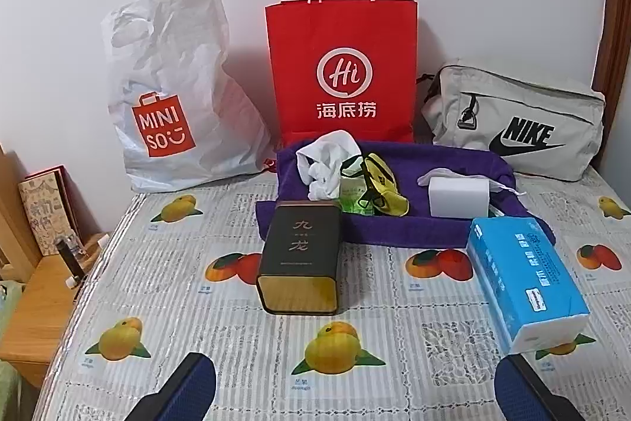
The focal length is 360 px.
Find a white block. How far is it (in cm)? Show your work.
Pixel: (454, 196)
Edges: (429, 197), (489, 197)
Apparent span = 489 - 429 = 60 px
True span ≈ 7.9 cm
Distance from the camera = focal length × true span / apparent span = 360 × 7.9 / 60 = 47.4 cm
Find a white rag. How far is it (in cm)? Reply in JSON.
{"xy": [320, 162], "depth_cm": 51.3}
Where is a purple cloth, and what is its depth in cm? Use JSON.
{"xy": [418, 231], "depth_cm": 44.2}
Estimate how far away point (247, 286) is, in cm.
41.1
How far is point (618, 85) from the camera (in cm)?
60.3
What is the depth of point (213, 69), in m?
0.425
